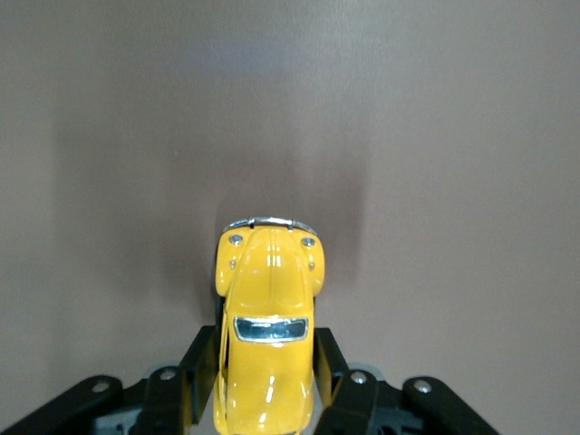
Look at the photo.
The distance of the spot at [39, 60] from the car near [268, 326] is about fourteen centimetres.
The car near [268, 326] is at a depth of fourteen centimetres.
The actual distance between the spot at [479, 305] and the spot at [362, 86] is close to twelve centimetres.
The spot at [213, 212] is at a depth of fifteen centimetres.
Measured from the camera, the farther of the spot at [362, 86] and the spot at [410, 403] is the spot at [362, 86].
